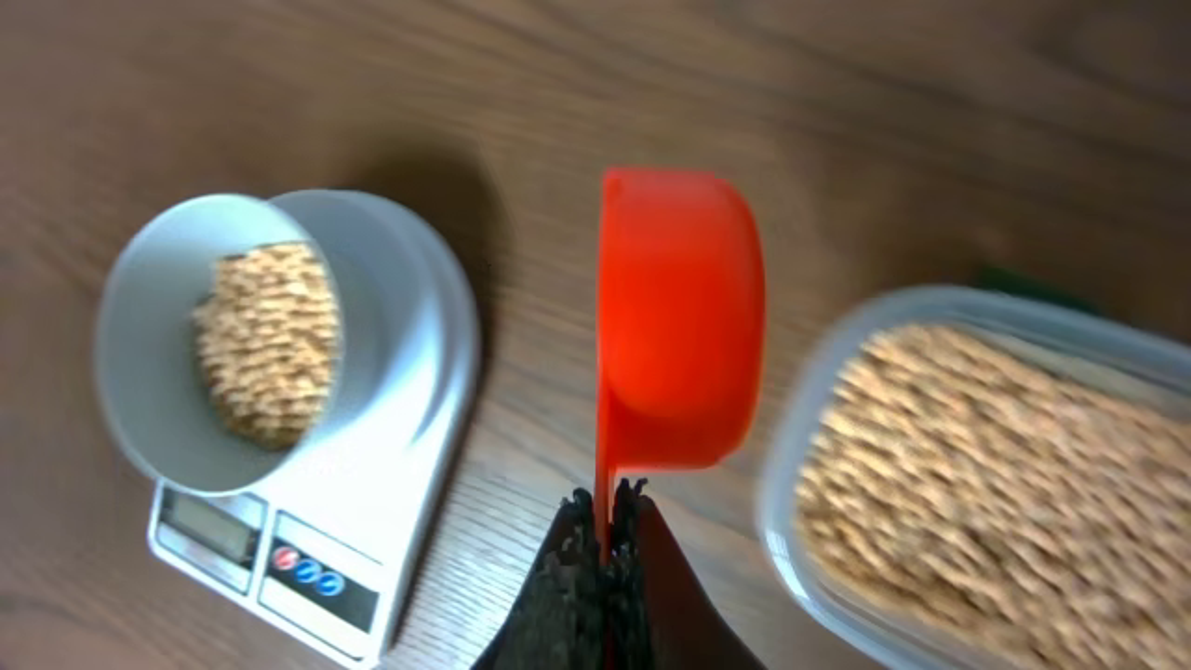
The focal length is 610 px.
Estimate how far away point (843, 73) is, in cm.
26.0
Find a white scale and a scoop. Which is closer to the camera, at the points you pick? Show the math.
White scale: pixel (300, 548), depth ≈ 29.8 cm
Scoop: pixel (680, 244), depth ≈ 9.4 cm
Depths: 9.4 < 29.8
Closer: scoop
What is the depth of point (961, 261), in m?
0.25
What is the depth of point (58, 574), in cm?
36.3
